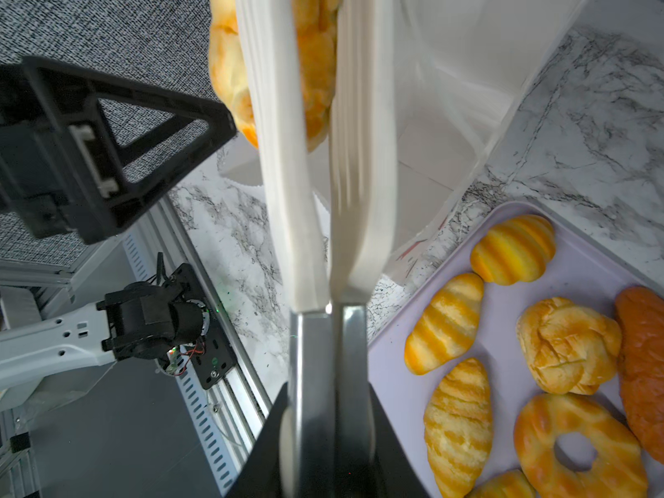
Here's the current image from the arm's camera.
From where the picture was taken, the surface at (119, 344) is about 0.328 m away.
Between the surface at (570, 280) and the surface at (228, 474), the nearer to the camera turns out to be the surface at (570, 280).
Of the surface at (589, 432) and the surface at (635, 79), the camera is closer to the surface at (589, 432).
